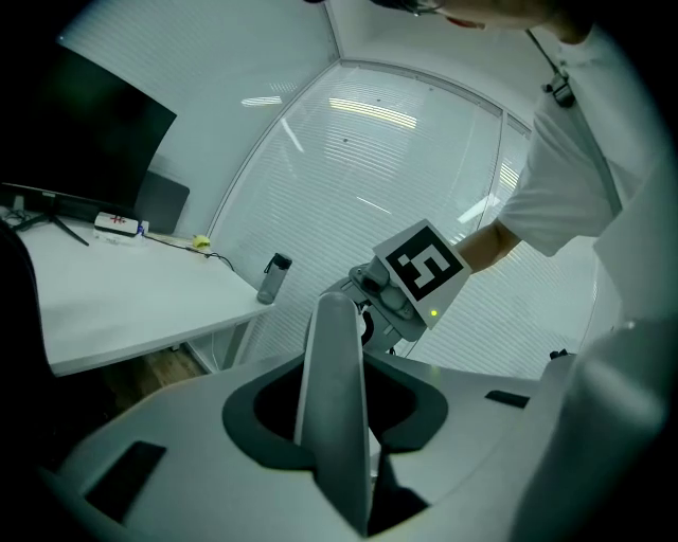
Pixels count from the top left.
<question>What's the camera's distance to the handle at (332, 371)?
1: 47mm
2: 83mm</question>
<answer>2</answer>
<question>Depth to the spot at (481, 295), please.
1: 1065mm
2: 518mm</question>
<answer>2</answer>
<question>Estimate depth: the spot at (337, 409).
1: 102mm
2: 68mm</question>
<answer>2</answer>
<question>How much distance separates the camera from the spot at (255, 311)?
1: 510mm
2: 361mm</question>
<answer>1</answer>
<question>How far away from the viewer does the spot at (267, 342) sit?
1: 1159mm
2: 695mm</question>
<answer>2</answer>
